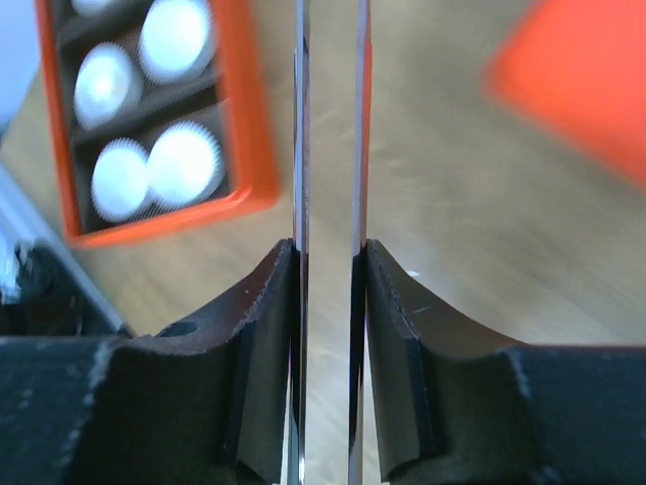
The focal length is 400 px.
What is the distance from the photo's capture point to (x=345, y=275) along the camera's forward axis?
1.039 ft

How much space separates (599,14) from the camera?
0.25 metres

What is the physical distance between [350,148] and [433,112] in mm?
67

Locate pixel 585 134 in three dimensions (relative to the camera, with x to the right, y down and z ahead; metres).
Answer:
(0.167, -0.069, 0.249)

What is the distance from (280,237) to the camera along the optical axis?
0.34 meters

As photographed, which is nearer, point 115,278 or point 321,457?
point 321,457

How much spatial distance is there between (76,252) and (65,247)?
0.67 inches

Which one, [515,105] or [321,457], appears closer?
[515,105]

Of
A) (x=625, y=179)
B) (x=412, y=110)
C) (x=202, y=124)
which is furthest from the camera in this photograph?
(x=202, y=124)

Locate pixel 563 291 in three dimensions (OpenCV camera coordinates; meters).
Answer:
(0.157, 0.032, 0.255)

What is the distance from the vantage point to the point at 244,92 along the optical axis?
1.018 feet

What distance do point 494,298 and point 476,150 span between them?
0.10 meters

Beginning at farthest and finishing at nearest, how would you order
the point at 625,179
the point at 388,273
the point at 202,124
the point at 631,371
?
the point at 202,124 > the point at 625,179 > the point at 388,273 > the point at 631,371

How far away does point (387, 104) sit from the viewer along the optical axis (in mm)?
305

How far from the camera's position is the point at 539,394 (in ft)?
0.11

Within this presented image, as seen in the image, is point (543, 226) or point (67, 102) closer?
point (543, 226)

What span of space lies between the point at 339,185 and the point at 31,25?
1.512 ft

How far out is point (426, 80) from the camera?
29.3 centimetres

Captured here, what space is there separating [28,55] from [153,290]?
0.36 m

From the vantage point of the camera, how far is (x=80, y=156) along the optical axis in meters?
0.38

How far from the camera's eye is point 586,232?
0.25 meters

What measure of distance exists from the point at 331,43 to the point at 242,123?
10.2 centimetres

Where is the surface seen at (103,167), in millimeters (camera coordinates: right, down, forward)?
(-207, -70, 377)
